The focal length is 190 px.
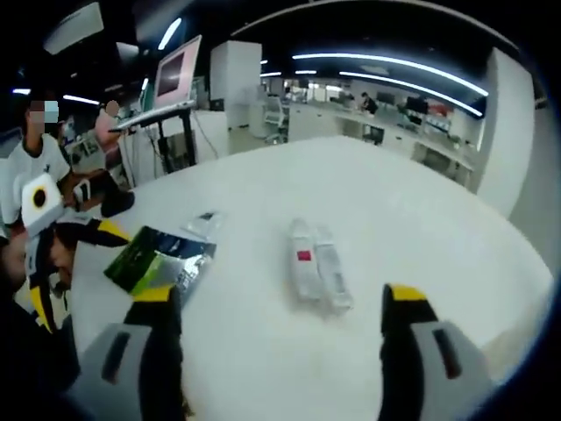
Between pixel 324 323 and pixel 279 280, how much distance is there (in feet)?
0.24

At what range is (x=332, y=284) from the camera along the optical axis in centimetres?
16.6

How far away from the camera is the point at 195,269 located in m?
0.20

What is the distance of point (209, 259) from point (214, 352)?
0.12 meters

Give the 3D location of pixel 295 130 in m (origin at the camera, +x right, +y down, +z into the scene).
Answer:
(0.260, -1.229, 2.726)

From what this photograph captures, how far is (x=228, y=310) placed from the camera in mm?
166

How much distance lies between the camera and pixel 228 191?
0.36 m

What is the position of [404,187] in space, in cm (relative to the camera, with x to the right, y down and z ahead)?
(35.5, -5.9, 43.3)

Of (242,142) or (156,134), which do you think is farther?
(242,142)

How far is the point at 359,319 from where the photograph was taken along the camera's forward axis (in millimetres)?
157

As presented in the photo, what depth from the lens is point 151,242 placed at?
228 mm

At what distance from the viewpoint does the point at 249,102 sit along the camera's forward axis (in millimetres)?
3512

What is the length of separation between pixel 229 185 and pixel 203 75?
5289 mm

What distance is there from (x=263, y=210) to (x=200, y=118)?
5.960ft

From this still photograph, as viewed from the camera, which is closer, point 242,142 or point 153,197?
point 153,197

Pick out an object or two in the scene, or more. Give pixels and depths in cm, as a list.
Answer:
- stand (188,137): 68.6 cm
- white table (421,228): 28.3 cm

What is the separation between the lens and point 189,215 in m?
0.29
